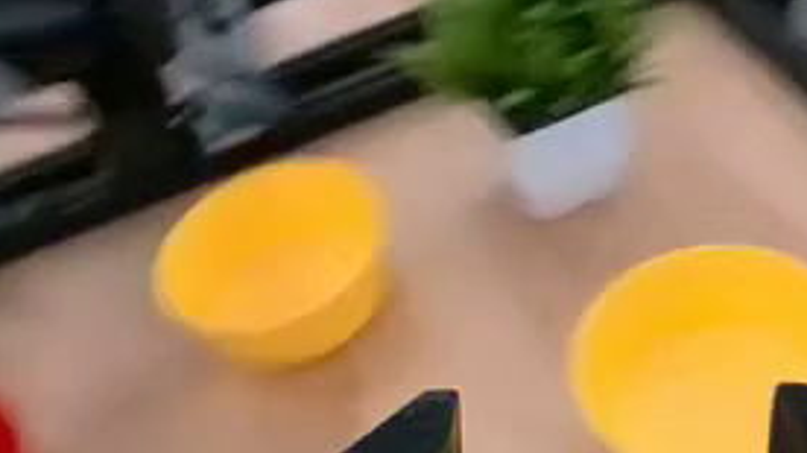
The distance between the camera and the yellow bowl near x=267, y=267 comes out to 0.516 m.
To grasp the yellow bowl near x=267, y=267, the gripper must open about 0.116 m.
